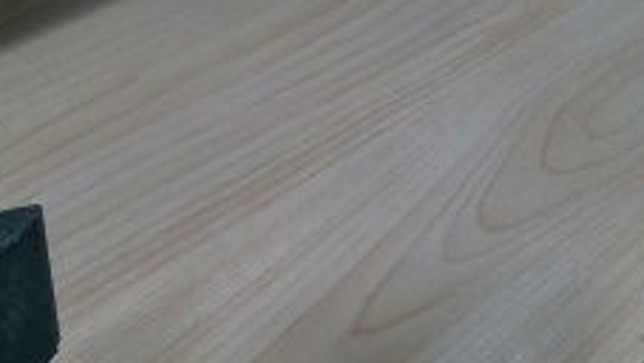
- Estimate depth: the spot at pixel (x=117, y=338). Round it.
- Close to 23 centimeters.
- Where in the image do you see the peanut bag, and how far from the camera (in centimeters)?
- I don't see any peanut bag in this image.
